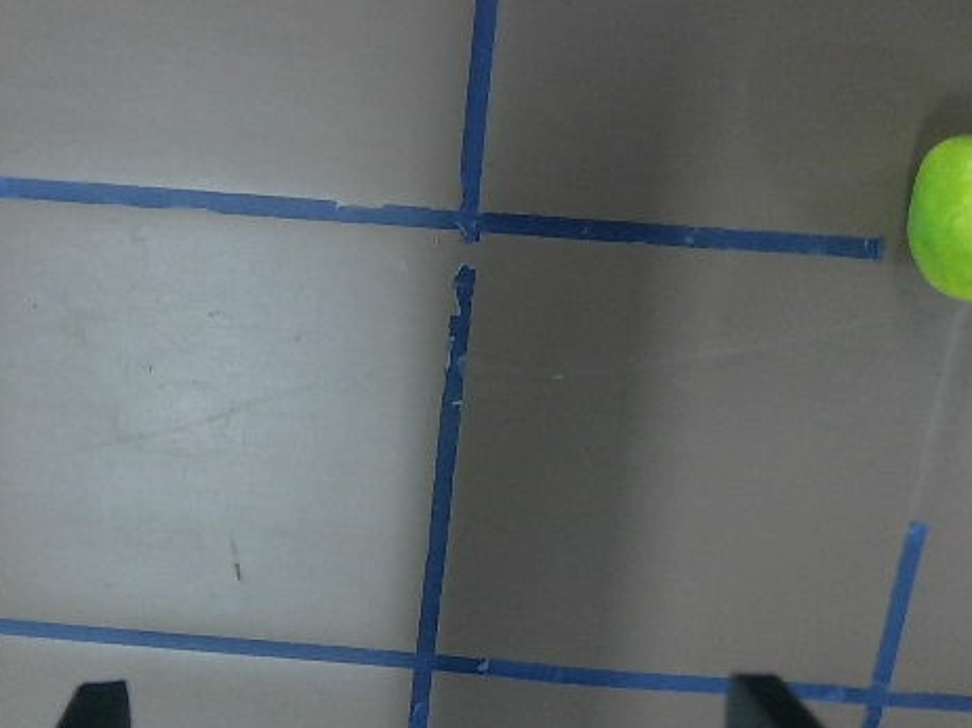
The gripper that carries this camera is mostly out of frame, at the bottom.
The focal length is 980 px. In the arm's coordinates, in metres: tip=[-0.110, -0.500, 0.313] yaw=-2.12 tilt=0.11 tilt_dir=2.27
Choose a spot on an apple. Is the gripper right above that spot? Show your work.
Apple: pixel (960, 219)
Where the gripper would land: (398, 325)
Offset right in the image ≈ 0.231 m
Offset up in the image ≈ 0.051 m
Image right, in the arm's axes = (cos(yaw), sin(yaw)) = (cos(-2.12), sin(-2.12)) = (-0.522, -0.853)
Image up, in the arm's axes = (-sin(yaw), cos(yaw)) = (0.853, -0.522)
Move = offset right × image right + offset up × image up = 0.231 × (-0.522, -0.853) + 0.051 × (0.853, -0.522) = (-0.077, -0.224) m
Goal = tip + move = (-0.110, -0.500) + (-0.077, -0.224) = (-0.187, -0.724) m
Length of the move = √((-0.077)² + (-0.224)²) = 0.237 m
Lined up (within 0.02 m)? 0.237 ≥ 0.02, so no
